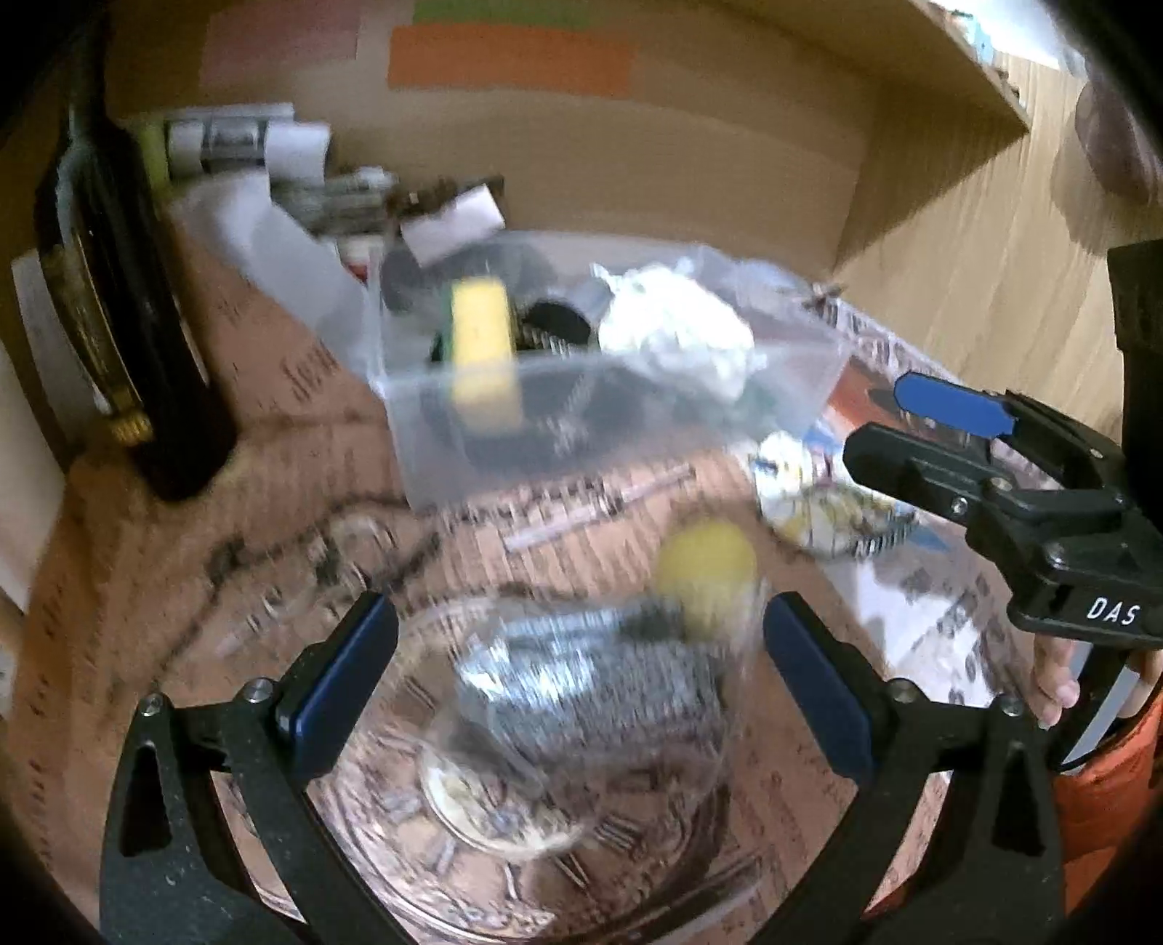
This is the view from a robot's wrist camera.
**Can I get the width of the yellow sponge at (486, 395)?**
2.6 cm

